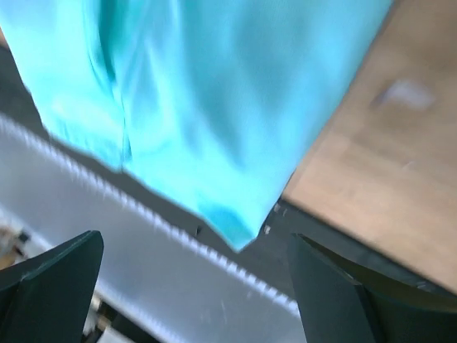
(1) Check whether the end effector's approach axis comes within 0.8 inches of the mint cloth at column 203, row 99. Reply YES or NO.
Solution: NO
(2) If the gripper moves 1.4 inches in the direction it points, is it still short of the mint cloth, or not? Reply YES or NO.
Solution: YES
